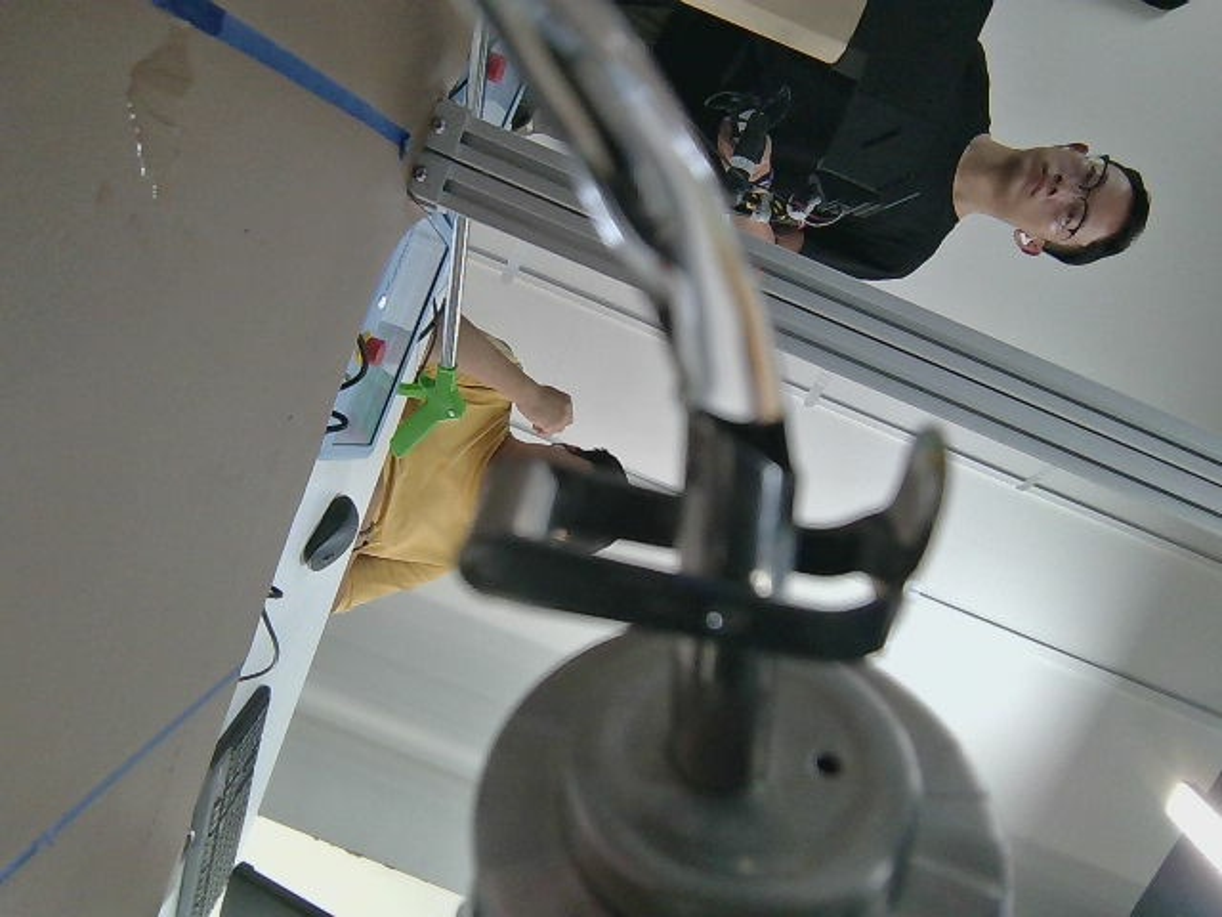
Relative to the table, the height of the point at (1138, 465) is 52.4 centimeters.
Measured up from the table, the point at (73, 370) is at 0.0 centimeters.
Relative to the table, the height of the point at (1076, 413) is 47.0 centimeters.
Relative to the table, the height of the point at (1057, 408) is 45.7 centimeters.
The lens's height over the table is 18.0 centimeters.
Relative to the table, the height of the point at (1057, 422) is 46.1 centimeters.
